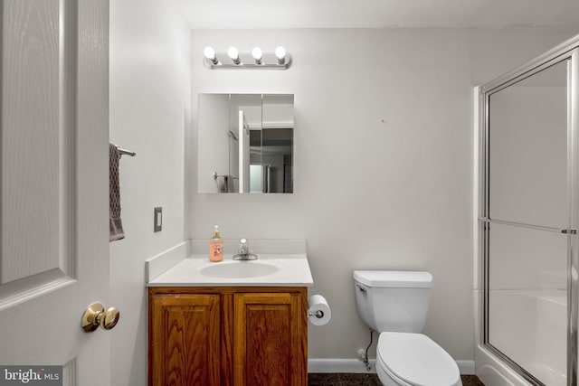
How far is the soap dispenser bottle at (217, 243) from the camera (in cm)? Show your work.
Endpoints: (216, 225), (216, 262)
Real size: about 22.3 cm
Apparent size = 262 - 225 = 37 px
Focal length: about 310 px
Distance from the camera = focal length * real size / apparent size = 310 * 22.3 / 37 = 186.8 cm
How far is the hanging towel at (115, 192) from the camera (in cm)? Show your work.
Endpoints: (114, 145), (117, 240)
Real size: about 31.7 cm
Apparent size = sqrt((117 - 114)^2 + (240 - 145)^2) = 95 px
Distance from the camera = focal length * real size / apparent size = 310 * 31.7 / 95 = 103.4 cm
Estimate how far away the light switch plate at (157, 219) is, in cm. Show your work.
Endpoints: (157, 206), (157, 232)
Real size: about 12.6 cm
Apparent size = 232 - 206 = 26 px
Distance from the camera = focal length * real size / apparent size = 310 * 12.6 / 26 = 150.2 cm
